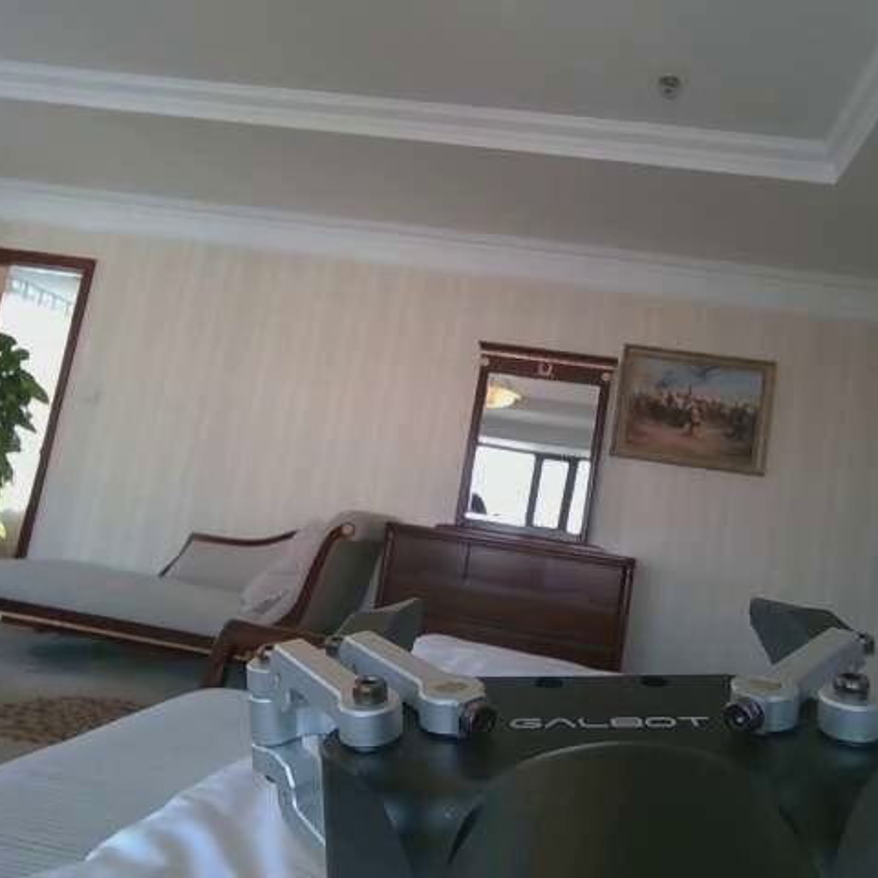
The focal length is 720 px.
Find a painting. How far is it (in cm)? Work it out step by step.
Pixel: (694, 410)
Edges: (618, 401), (769, 418)
Size in pixels = sqrt((769 - 618)**2 + (418 - 401)**2) = 152 px
True size ~ 78.3 cm
Distance = focal length * true size / size in pixels = 720 * 78.3 / 152 = 370.9 cm
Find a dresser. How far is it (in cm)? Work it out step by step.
Pixel: (518, 593)
Edges: (381, 574), (627, 612)
Size in pixels = sqrt((627 - 381)**2 + (612 - 574)**2) = 249 px
True size ~ 112.4 cm
Distance = focal length * true size / size in pixels = 720 * 112.4 / 249 = 325.0 cm
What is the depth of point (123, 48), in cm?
287.8
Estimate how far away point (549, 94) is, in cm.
277.8
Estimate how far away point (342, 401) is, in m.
3.894
